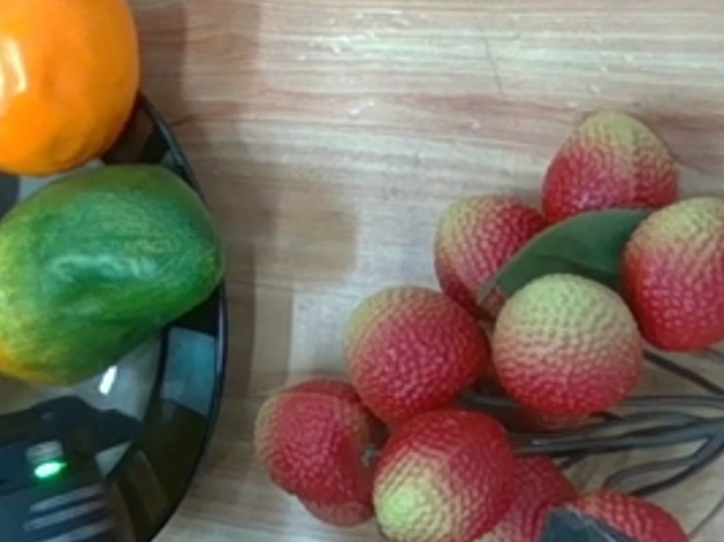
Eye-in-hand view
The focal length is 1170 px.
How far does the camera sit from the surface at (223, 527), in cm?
42.3 centimetres.

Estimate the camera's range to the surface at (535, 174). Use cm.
37.8 centimetres.

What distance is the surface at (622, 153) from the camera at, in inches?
13.3 inches.

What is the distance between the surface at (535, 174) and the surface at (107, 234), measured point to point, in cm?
13.4 centimetres.

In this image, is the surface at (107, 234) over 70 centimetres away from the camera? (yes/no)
No.

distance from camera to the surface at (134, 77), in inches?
15.5 inches.

